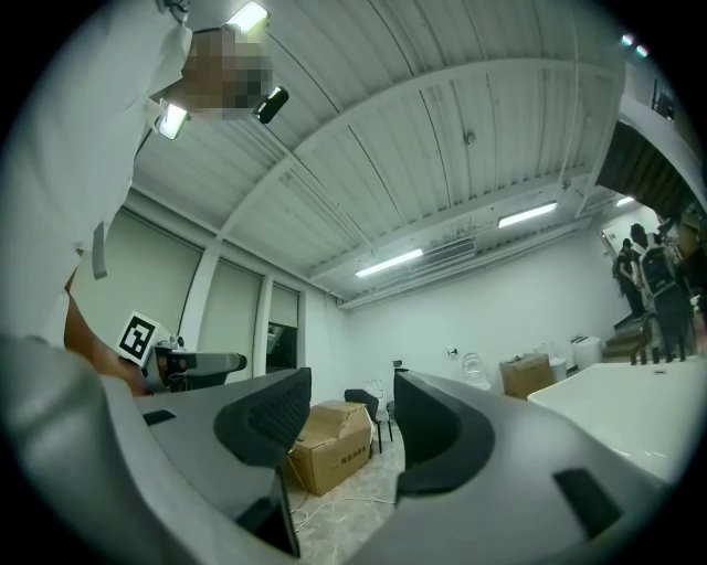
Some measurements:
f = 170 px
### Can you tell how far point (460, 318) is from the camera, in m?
Maybe 2.976 m.

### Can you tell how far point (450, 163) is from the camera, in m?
Maybe 1.502 m.

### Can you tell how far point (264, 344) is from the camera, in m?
Maybe 2.140 m.

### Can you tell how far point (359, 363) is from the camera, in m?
Maybe 3.736 m.

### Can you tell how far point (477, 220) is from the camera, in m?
Maybe 2.297 m.

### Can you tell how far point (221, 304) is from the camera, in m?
Maybe 1.971 m.

